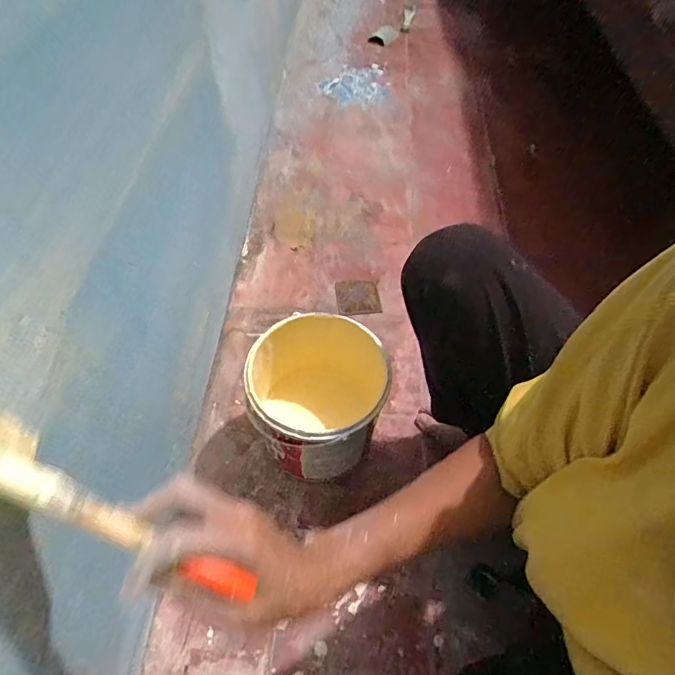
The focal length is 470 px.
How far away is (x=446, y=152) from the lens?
117.5cm

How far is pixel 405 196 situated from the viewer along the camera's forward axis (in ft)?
3.369

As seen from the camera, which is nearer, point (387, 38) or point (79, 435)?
point (79, 435)

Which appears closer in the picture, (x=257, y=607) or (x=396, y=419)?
(x=257, y=607)

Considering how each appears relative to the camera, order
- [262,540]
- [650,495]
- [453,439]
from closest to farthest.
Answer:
[650,495], [262,540], [453,439]

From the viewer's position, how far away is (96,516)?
286 mm

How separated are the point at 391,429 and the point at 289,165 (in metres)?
0.719

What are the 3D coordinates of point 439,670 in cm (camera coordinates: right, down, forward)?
(12.4, 40.6, 56.8)

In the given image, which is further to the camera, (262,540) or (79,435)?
(79,435)

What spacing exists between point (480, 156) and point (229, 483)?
0.934 meters

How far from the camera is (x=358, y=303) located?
2.805ft

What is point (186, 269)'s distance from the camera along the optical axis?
640 mm

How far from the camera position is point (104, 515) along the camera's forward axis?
11.44 inches

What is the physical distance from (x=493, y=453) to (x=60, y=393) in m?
0.356

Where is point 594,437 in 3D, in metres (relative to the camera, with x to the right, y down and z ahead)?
(0.151, 0.059, 0.273)

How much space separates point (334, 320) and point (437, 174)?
680mm

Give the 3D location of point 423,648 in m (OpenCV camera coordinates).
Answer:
(0.107, 0.387, 0.579)

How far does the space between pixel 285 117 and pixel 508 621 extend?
45.74 inches

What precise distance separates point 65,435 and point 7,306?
0.394ft

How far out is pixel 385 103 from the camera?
48.44 inches

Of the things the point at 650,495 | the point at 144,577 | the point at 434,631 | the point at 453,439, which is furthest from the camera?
the point at 453,439

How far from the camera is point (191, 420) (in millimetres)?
687

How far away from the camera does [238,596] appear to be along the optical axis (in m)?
0.286
